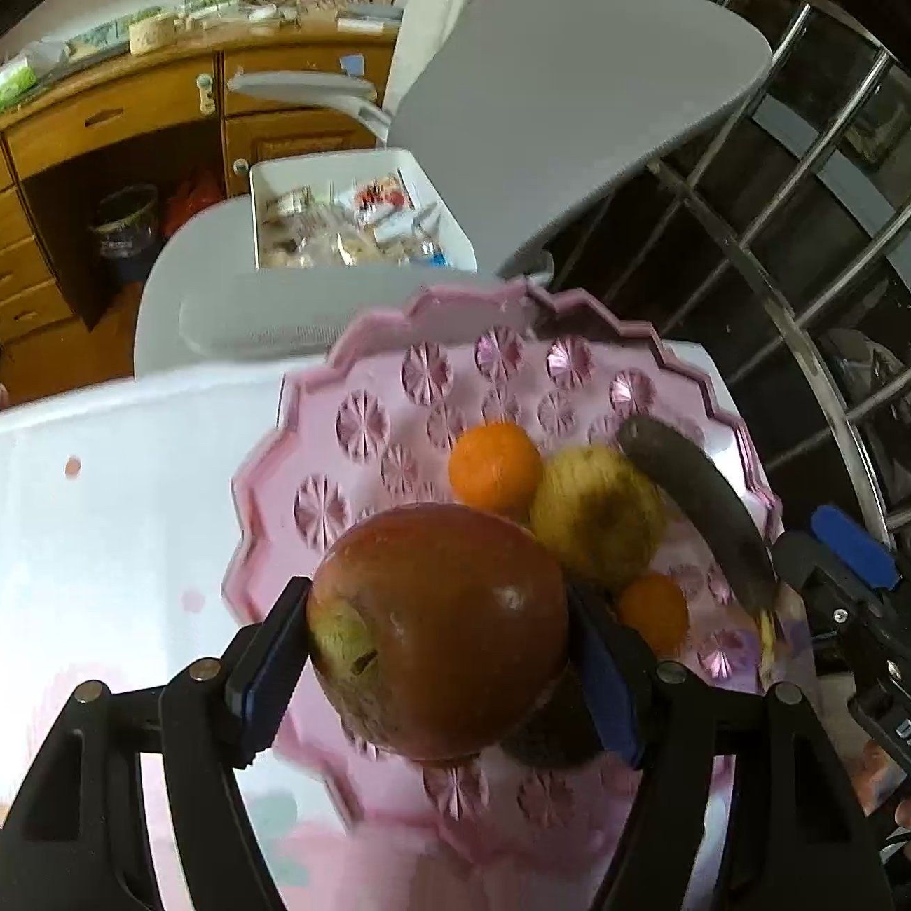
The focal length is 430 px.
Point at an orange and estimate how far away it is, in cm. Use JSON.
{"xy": [496, 469], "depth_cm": 18.9}
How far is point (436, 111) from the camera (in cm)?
42.3
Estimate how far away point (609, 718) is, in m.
0.074
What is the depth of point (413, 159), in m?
0.514
